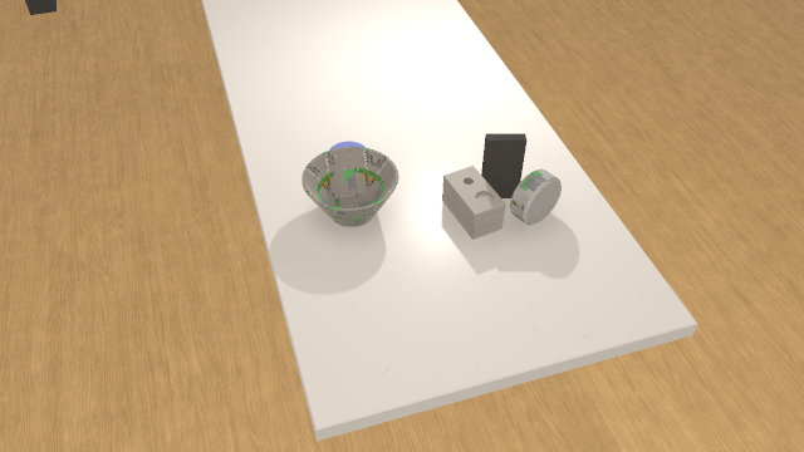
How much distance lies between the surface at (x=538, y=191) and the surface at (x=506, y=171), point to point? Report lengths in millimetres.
About 79 mm

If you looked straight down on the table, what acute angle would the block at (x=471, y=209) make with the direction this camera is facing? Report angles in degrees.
About 26 degrees

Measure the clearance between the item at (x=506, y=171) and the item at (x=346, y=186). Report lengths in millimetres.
About 135 mm

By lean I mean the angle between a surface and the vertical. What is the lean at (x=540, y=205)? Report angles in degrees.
About 0 degrees

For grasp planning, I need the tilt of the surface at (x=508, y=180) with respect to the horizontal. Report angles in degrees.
About 90 degrees

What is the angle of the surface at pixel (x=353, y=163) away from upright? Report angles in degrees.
About 27 degrees

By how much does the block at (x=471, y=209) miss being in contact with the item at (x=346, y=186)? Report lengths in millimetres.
About 74 mm

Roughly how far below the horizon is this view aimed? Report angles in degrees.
About 45 degrees

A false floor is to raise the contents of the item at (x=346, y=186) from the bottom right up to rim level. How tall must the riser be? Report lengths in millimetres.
About 67 mm

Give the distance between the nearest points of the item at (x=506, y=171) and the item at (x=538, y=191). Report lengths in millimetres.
About 27 mm

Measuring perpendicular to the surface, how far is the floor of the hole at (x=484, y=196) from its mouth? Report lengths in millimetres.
About 5 mm

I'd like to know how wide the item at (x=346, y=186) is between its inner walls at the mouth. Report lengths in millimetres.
About 139 mm

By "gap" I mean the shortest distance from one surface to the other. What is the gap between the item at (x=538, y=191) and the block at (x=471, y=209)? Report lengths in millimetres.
About 13 mm

